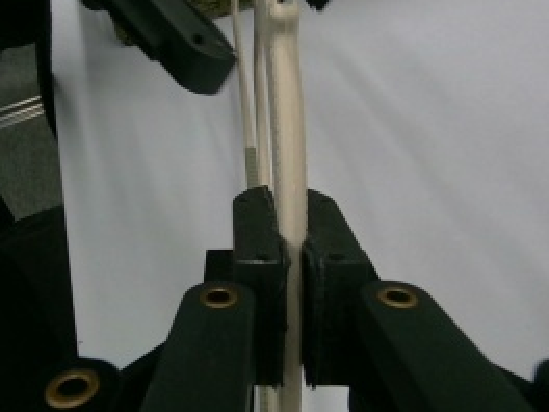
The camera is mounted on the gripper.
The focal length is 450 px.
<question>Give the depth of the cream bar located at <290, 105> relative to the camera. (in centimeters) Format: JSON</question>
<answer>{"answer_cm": 8.4}</answer>
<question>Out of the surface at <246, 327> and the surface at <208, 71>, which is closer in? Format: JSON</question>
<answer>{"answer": "surface at <246, 327>"}</answer>
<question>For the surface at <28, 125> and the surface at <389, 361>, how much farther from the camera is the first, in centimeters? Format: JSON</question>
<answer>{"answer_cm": 124.3}</answer>
